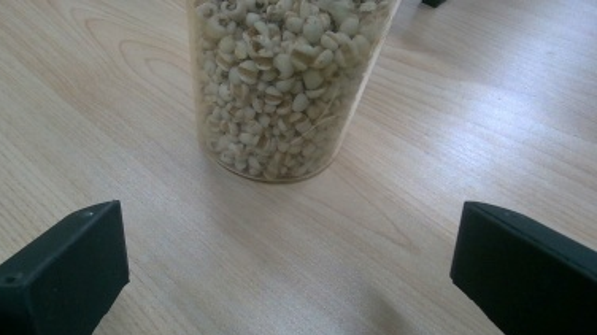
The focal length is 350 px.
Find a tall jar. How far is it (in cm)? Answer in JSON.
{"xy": [285, 53], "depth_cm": 10.4}
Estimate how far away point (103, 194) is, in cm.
14.1
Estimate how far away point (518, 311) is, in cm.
7.7
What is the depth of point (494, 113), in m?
0.192
